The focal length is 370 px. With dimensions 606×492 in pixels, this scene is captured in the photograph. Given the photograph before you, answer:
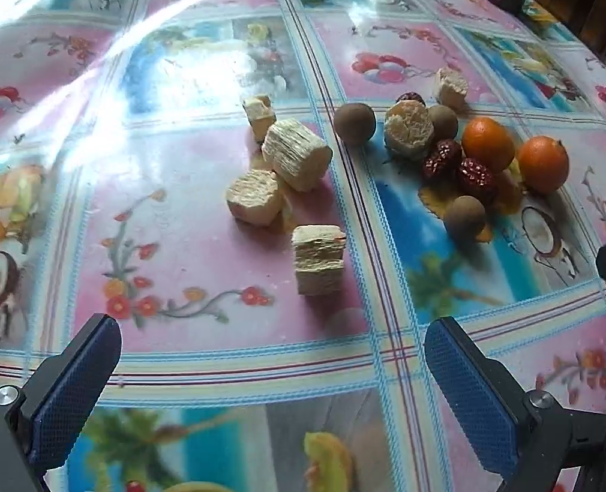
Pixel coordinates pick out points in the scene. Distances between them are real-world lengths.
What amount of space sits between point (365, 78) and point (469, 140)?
0.090 metres

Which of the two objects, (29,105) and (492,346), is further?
(29,105)

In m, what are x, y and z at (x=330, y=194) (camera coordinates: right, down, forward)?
(0.014, -0.026, 0.182)

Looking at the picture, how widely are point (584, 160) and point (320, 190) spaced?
0.722 feet

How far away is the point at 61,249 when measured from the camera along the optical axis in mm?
153

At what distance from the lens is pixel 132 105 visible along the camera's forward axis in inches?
8.11

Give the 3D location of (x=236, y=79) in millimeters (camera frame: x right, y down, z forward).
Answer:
(-43, -109, 223)

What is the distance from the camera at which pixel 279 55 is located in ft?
0.789

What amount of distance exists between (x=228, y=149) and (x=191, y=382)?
122 mm

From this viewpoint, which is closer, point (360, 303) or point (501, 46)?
point (360, 303)

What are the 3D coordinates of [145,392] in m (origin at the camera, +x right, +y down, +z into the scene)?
(-0.060, 0.058, 0.127)

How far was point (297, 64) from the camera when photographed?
0.236 m

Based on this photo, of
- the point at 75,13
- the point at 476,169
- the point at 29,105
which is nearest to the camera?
the point at 476,169

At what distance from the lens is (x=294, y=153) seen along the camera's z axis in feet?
0.531

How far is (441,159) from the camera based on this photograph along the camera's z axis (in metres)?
0.184

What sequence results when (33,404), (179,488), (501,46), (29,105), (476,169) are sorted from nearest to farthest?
1. (33,404)
2. (179,488)
3. (476,169)
4. (29,105)
5. (501,46)

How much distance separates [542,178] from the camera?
0.599 feet

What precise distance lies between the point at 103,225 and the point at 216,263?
0.062m

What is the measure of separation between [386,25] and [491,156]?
0.594ft

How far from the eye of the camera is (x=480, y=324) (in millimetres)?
154

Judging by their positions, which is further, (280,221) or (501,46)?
(501,46)

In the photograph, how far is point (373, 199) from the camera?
183 millimetres

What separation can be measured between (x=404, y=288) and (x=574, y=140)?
0.713 ft
